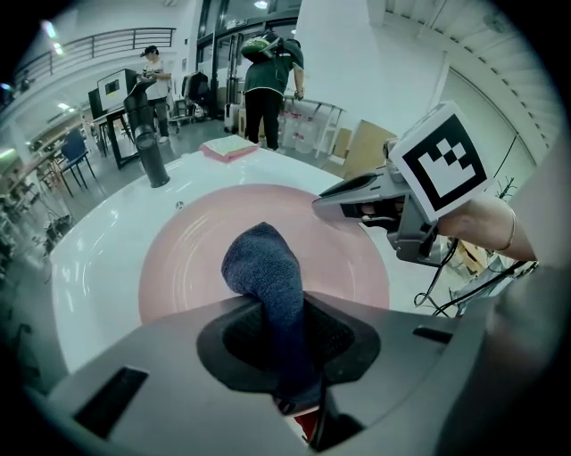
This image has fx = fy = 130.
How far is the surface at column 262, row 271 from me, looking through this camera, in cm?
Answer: I'd say 9.7 cm.
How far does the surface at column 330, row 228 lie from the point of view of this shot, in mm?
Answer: That's 188 mm.
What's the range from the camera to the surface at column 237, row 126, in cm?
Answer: The depth is 210.6 cm.
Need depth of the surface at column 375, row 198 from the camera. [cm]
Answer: Approximately 11.1 cm.
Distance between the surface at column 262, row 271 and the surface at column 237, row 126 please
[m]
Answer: Roughly 2.883 m.
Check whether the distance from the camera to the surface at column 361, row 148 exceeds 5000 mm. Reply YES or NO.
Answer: NO
